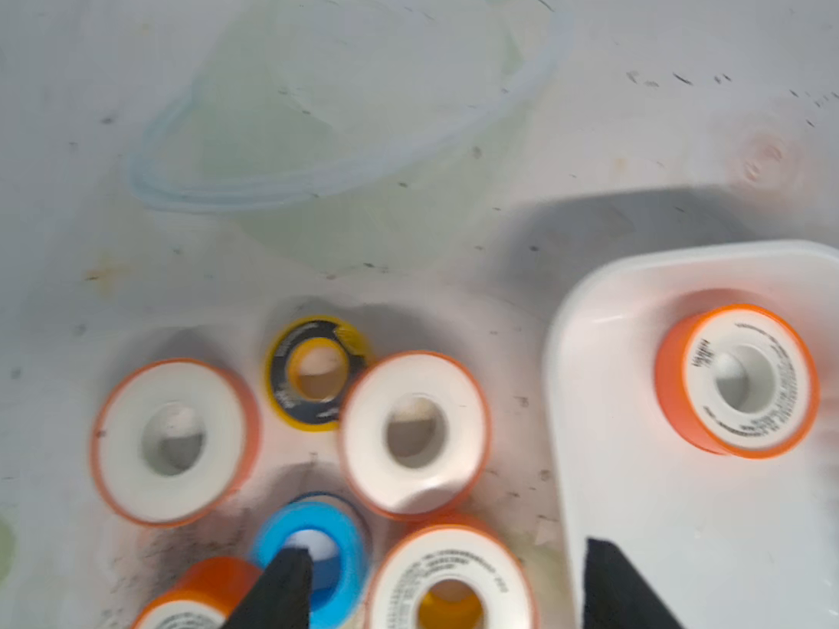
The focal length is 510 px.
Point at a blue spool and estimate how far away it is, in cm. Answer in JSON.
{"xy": [320, 518], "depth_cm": 24.0}
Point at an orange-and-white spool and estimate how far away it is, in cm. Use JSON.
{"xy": [734, 365], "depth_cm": 24.7}
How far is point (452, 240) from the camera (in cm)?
28.9
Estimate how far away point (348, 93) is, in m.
0.31
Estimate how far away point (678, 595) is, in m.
0.25
